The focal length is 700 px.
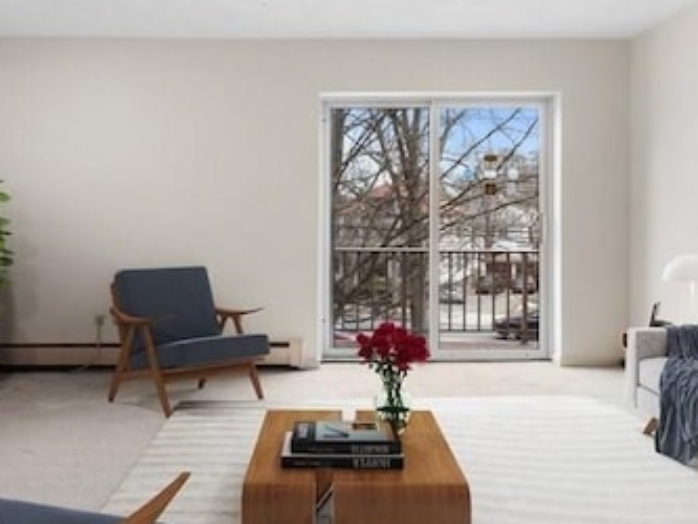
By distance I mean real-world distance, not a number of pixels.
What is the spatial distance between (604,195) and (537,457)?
2902 millimetres

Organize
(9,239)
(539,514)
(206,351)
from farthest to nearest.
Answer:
(9,239)
(206,351)
(539,514)

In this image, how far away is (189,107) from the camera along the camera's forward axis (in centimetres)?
555

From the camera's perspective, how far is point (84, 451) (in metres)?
3.57

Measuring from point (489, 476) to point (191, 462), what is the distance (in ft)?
4.69

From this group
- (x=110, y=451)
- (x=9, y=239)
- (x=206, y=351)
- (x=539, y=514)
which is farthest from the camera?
(x=9, y=239)

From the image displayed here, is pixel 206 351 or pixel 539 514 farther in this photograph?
pixel 206 351

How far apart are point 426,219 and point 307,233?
103 cm

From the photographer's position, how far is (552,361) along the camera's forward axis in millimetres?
5892

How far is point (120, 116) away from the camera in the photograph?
551cm

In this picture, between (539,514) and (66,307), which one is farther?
(66,307)

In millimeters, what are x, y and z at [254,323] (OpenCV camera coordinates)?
(-770, 497, 5633)

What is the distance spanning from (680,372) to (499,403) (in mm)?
1299

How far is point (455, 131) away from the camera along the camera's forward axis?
589cm

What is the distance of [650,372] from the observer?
3.76 metres

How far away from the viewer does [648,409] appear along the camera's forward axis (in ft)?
12.3

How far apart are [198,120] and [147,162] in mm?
529

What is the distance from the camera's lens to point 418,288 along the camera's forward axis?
5.95m

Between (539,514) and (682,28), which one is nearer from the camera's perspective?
(539,514)

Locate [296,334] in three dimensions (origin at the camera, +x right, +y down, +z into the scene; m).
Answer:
(-0.43, 0.58, 5.68)

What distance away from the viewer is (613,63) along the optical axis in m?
5.70

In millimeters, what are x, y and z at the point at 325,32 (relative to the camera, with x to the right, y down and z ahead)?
(-183, -1785, 5357)

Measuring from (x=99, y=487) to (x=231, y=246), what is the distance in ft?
9.16
